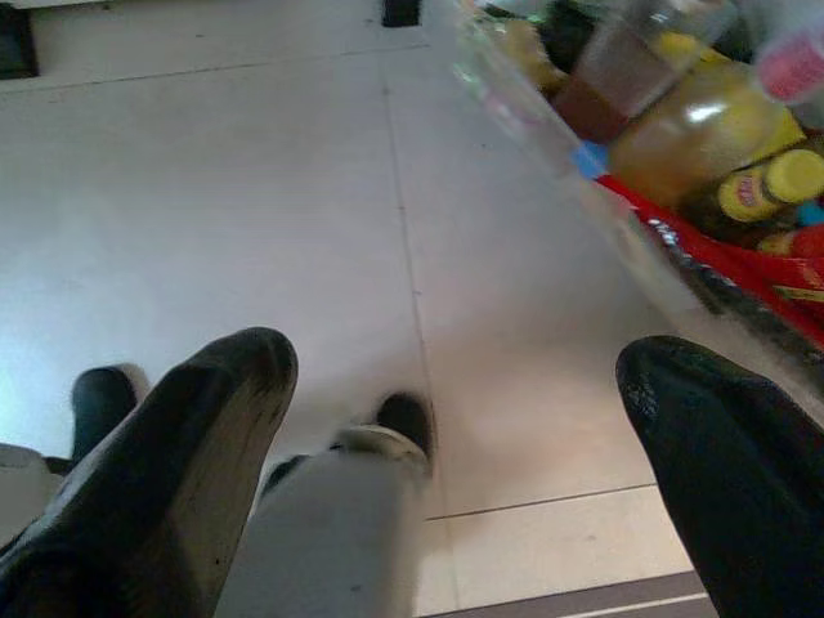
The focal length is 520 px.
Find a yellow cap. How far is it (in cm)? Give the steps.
Position in the image: (796, 177)
Edge pixels: (794, 149), (794, 202)
Span in the image = 202 − 149 = 53 px
Real span ≈ 2.8 cm
Distance = focal length × real span / span in the image = 520 × 2.8 / 53 = 27.5 cm
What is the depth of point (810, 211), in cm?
29.7
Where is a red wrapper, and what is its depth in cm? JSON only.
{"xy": [734, 264], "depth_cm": 29.4}
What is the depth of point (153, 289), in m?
0.62
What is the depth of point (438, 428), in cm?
61.8
